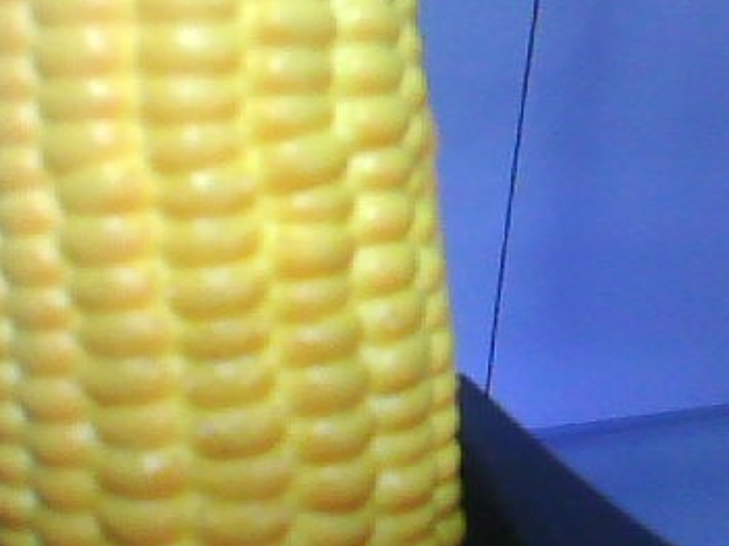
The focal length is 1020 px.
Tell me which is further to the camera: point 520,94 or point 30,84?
point 520,94

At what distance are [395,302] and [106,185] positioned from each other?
0.028 metres

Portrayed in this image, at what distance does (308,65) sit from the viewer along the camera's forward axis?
8.7 cm

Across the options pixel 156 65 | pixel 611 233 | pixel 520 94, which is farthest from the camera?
pixel 611 233

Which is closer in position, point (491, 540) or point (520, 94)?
point (491, 540)

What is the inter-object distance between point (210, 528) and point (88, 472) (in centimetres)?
1.2

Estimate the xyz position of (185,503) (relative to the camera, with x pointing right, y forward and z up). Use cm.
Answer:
(-1.5, 8.8, -2.0)

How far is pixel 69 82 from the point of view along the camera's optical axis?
8.4cm

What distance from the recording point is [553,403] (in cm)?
123.7

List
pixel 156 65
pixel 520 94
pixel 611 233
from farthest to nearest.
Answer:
pixel 611 233, pixel 520 94, pixel 156 65

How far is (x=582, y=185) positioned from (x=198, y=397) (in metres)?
0.911

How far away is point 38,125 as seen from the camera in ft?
0.281

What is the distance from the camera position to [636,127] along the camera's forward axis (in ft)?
3.038

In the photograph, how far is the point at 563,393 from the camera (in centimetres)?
122.5

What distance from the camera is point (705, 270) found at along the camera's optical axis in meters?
1.098

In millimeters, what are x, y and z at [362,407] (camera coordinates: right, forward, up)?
(0, 92, -12)

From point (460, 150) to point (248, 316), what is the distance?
0.832 meters

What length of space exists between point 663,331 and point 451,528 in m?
1.118

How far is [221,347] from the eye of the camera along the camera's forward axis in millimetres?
87

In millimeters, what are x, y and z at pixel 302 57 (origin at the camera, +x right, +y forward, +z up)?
(-5, 87, 18)

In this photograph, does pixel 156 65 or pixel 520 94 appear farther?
pixel 520 94

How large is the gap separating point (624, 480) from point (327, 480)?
1284 millimetres

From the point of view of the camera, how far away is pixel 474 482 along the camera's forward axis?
9.6cm
